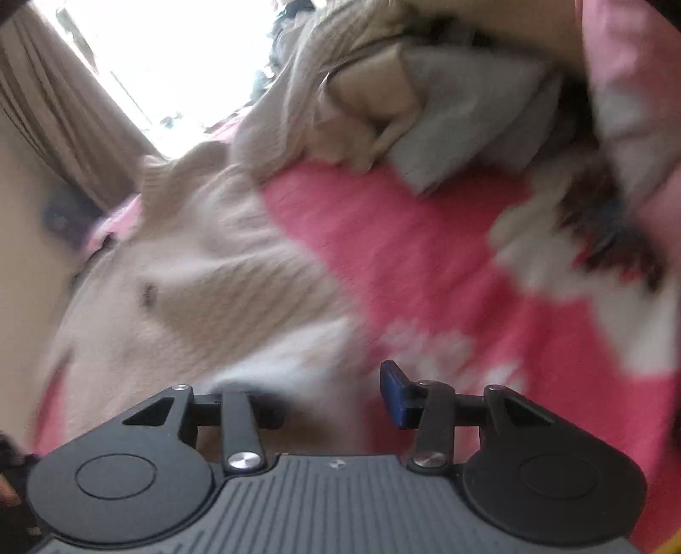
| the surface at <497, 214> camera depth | 8 inches |
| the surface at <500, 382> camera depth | 6 inches |
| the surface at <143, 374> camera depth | 10 inches |
